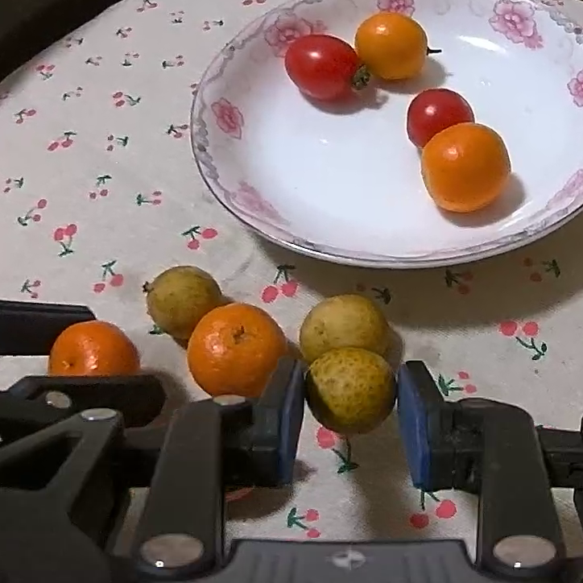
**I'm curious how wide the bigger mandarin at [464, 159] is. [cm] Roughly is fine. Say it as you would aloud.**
Three centimetres.

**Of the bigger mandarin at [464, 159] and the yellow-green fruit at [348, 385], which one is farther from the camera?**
The bigger mandarin.

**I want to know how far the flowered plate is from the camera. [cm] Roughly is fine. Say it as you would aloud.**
Twenty-six centimetres.

